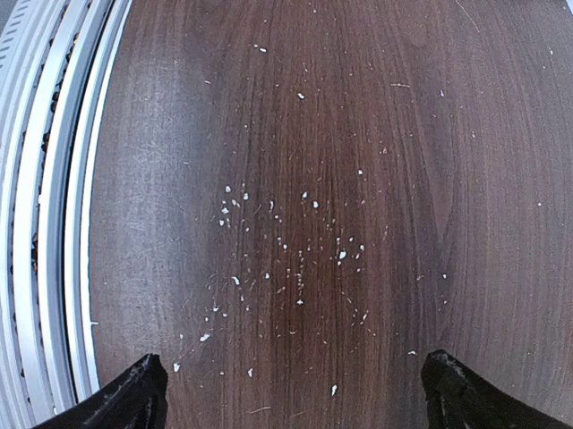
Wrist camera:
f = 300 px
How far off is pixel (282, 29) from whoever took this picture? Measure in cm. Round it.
22 cm
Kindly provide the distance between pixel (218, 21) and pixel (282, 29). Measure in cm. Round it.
5 cm
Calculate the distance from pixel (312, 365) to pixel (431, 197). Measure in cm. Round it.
16 cm
